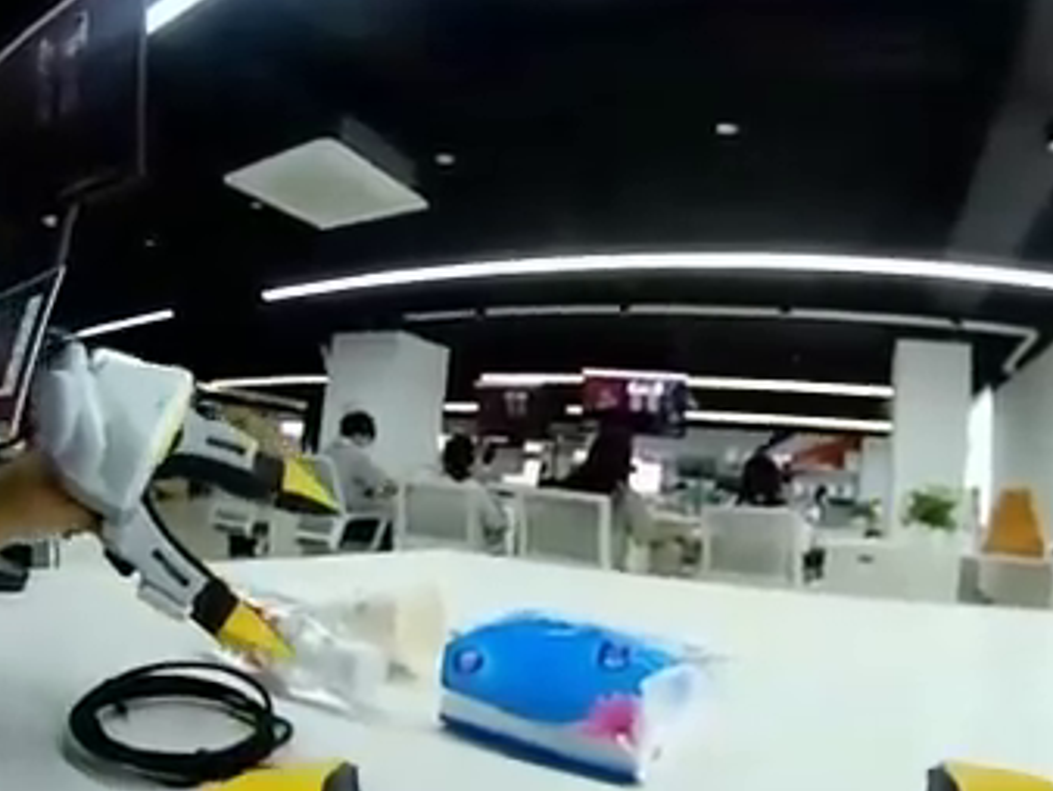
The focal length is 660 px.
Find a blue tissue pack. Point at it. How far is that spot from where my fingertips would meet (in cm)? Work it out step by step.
Where the fingertips would meet: pixel (684, 748), depth ≈ 12.8 cm
Blue tissue pack: pixel (581, 696), depth ≈ 35.1 cm
Ahead = object depth - fingertip depth = 35.1 - 12.8 = 22.3 cm
Right of the fingertips ≈ -3.8 cm
Down from the fingertips ≈ 6.4 cm
Total distance = sqrt(ahead^2 + right^2 + down^2) = sqrt(22.3^2 + (-3.8)^2 + 6.4^2) = 23.5 cm
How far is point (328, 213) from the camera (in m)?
4.11
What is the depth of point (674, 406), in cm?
520.1
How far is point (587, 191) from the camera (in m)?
4.12
